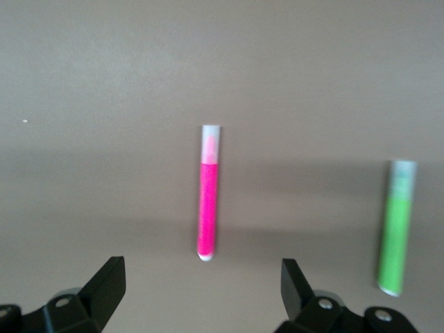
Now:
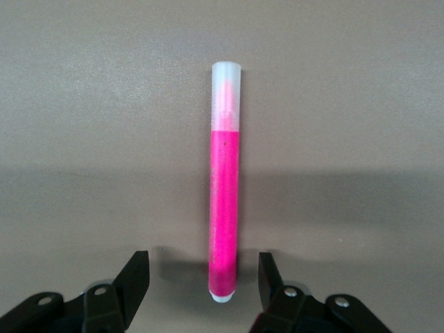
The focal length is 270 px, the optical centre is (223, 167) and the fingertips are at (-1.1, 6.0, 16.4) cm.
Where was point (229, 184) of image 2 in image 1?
[211, 194]
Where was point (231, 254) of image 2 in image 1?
[210, 232]
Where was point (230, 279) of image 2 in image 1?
[211, 247]
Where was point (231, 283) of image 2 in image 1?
[212, 248]
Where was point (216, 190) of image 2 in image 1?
[203, 197]
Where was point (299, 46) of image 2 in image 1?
[256, 112]
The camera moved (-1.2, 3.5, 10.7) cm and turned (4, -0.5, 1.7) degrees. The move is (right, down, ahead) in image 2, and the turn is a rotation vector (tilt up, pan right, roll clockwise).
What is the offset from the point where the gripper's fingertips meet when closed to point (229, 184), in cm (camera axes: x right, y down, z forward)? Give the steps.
Match in image 1: (211, 194)
Lens distortion: small
Corrected for the turn = (211, 194) rotated by (-4, 0.5, -1.7) degrees = (214, 214)
Disparity in y = 214 − 184 = 30 px
Pixels from centre = 214 − 167 = 47 px
Depth = (focal length × move down − pixels from centre × move ahead) / disparity = (270 × 3.5 − 47 × 10.7) / 30 = (945 − 502.9) / 30 = 442.1 / 30 = 14.7 cm
Right of the camera = (x − centre x) × depth / focal length = (229 − 223) × 14.7 / 270 = 0.3 cm
Down from the camera = (y − centre y) × depth / focal length = (184 − 167) × 14.7 / 270 = 0.9 cm
From the fingertips = (right, down, depth) − fingertips = (0.3, 0.9, 14.7) − (-1.1, 6.0, 16.4) = (1.4, -5.1, -1.7) cm
If I closed now, would that point be between the fingertips? no
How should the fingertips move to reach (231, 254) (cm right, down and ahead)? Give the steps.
Match in image 1: (210, 232)
Lens distortion: small, but the shift is too small to rely on once the turn is undone
Depth ≈ 14.8 cm
Right of the camera = (x − centre x) × depth / focal length = (231 − 223) × 14.8 / 270 = 0.4 cm
Down from the camera = (y − centre y) × depth / focal length = (254 − 167) × 14.8 / 270 = 4.8 cm
From the fingertips = (right, down, depth) − fingertips = (0.4, 4.8, 14.8) − (-1.1, 6.0, 16.4) = (1.5, -1.2, -1.6) cm
If I closed now, would that point be between the fingertips? maybe
